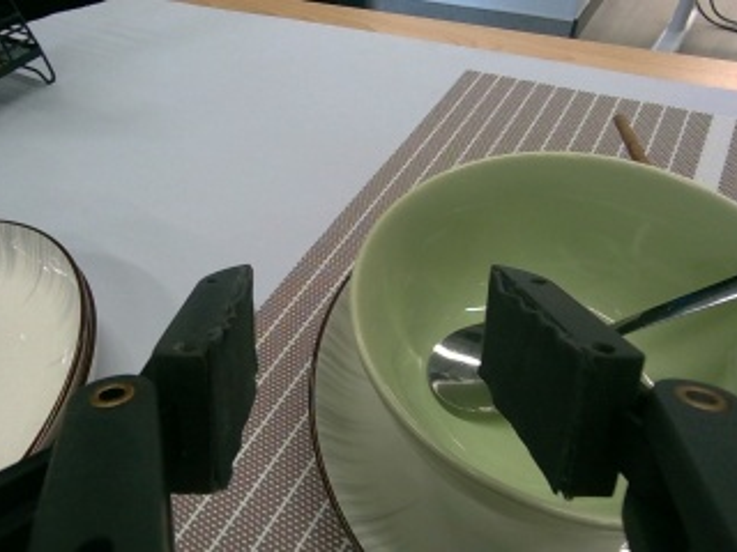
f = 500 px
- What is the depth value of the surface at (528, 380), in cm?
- It's about 8.3 cm away.
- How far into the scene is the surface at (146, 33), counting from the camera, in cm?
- Roughly 45.3 cm from the viewpoint.
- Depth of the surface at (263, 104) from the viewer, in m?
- Looks like 0.354 m.
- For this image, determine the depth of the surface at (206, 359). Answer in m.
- The camera is 0.066 m from the surface at (206, 359).
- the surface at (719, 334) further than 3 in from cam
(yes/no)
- yes
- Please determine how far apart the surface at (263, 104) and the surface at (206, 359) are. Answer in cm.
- Looks like 32.2 cm.
